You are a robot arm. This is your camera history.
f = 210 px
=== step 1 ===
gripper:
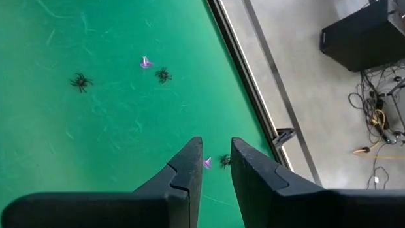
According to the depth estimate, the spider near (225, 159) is 45.3 centimeters from the camera.
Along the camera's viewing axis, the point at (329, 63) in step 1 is 213.8 centimeters out.
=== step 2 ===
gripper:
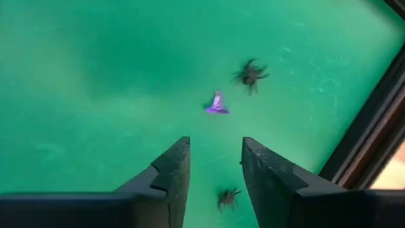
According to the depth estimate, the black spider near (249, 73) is 20.7 centimeters from the camera.
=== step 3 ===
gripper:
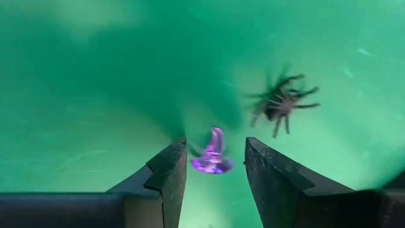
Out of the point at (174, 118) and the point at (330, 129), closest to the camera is the point at (174, 118).
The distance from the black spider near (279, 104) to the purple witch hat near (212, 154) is 4.5 centimeters.
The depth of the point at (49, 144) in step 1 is 31.6 centimeters.
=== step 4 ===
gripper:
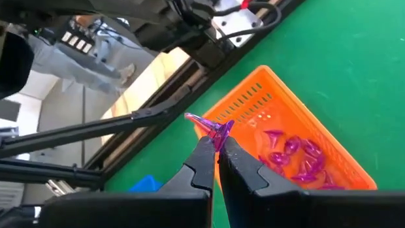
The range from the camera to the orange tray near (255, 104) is 26.8 centimeters.
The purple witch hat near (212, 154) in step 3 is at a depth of 12.0 centimeters.
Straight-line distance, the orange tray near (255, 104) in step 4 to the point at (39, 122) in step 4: 462.8 centimeters.
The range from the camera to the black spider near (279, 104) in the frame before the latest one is 10.9 centimeters.
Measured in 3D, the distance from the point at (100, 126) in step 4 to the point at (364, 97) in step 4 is 35.7 centimeters.
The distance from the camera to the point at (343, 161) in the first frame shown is 200.3 centimeters.
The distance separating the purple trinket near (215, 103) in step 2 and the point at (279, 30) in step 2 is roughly 9.2 centimeters.
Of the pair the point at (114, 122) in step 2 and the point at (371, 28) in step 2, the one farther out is the point at (371, 28) in step 2.
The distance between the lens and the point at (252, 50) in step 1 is 168.5 centimeters.
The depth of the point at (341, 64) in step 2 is 23.2 centimeters.
